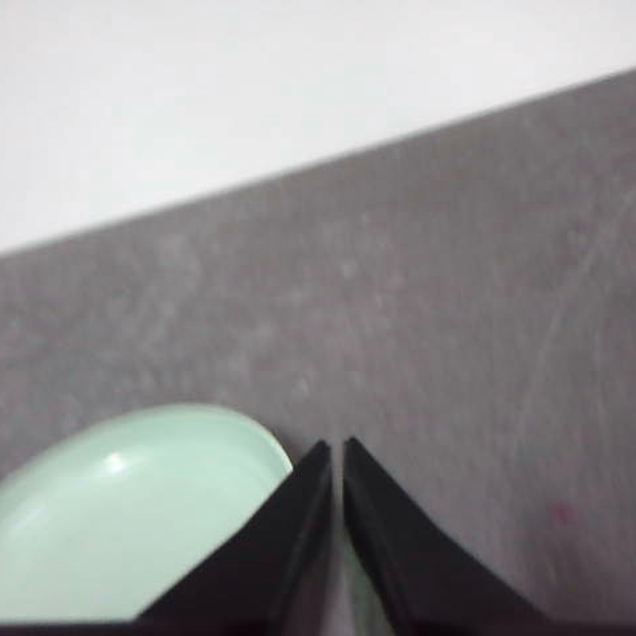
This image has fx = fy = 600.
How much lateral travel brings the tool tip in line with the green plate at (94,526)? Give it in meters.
Around 0.128 meters left.
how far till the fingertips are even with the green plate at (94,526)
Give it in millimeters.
Approximately 153 millimeters.
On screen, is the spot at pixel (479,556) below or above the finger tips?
The spot at pixel (479,556) appears below the finger tips in the picture.
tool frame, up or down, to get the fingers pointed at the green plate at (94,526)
Move down.
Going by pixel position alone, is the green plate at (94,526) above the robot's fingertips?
No.
